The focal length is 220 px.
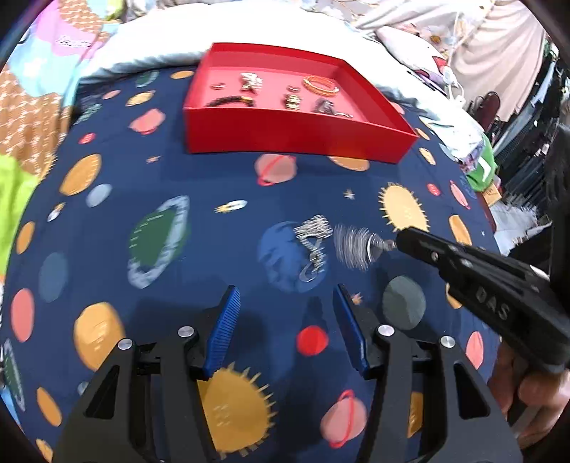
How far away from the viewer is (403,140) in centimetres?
20.2

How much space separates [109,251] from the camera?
123 millimetres

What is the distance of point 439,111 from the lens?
417mm

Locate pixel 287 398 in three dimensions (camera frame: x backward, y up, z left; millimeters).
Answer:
(-108, -104, -1)

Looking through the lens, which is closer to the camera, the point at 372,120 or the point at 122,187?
the point at 122,187

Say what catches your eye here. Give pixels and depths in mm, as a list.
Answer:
- red tray (296, 132): 180 mm

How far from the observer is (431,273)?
6.98 inches

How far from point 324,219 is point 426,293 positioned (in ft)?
0.39

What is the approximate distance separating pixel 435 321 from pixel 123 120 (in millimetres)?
401

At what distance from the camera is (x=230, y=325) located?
97mm

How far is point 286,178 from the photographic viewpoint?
18.7 centimetres

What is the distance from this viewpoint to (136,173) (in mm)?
157

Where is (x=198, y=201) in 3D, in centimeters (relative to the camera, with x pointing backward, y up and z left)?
(-15.9, 2.3, 6.7)

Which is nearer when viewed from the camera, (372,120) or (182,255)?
(182,255)

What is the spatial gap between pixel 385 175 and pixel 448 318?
169mm

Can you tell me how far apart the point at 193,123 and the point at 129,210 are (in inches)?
3.37

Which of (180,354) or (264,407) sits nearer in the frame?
(180,354)

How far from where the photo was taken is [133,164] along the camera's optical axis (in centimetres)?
16.1
